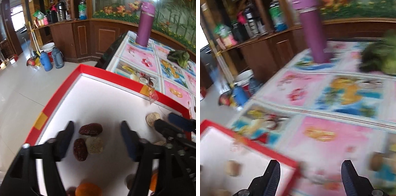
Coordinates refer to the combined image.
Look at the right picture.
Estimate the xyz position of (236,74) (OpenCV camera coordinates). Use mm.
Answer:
(-850, -343, 2024)

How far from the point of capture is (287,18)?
1.293m

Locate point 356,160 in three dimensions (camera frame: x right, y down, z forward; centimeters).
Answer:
(7.8, 8.2, 18.3)

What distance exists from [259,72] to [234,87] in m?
0.322

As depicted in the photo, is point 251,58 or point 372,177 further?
point 251,58

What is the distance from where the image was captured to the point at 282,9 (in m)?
1.241

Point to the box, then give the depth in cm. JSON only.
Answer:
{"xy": [251, 143], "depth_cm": 23.1}

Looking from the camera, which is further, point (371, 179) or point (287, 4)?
point (287, 4)

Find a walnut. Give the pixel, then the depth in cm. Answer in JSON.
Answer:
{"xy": [375, 161], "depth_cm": 15.8}

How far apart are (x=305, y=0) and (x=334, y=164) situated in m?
0.387

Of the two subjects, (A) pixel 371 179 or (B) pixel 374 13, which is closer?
(A) pixel 371 179

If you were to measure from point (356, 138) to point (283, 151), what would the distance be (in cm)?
11.5

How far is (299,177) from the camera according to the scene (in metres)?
0.189

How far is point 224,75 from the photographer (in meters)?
2.063

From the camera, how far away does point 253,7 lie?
1.498 metres

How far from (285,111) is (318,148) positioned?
0.393ft

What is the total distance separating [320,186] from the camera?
170 mm

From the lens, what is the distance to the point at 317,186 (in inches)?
6.74

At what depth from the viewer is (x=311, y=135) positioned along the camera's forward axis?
244 mm
